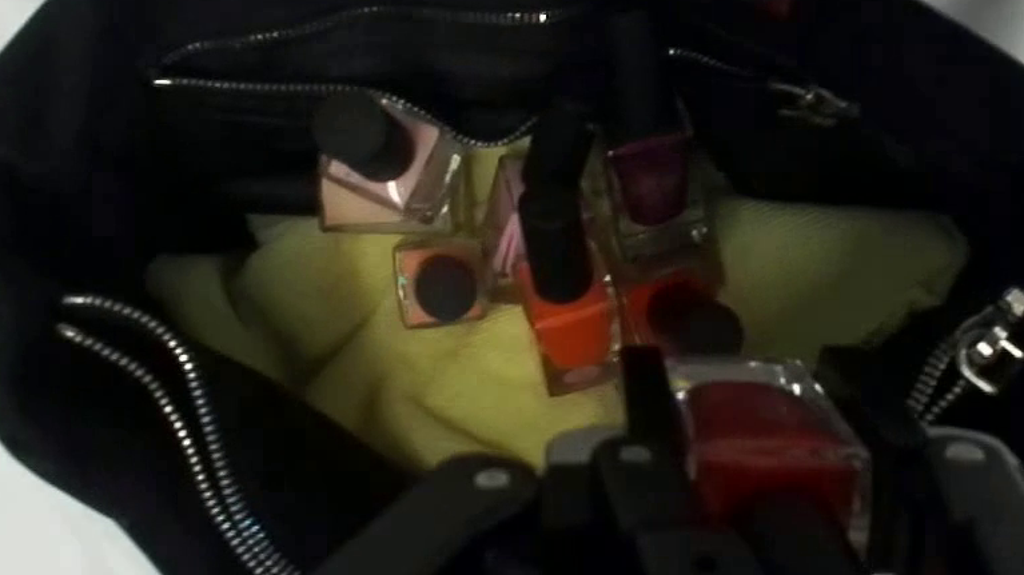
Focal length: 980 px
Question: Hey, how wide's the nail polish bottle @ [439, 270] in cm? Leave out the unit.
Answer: 3

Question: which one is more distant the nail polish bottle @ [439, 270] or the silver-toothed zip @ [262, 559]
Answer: nail polish bottle

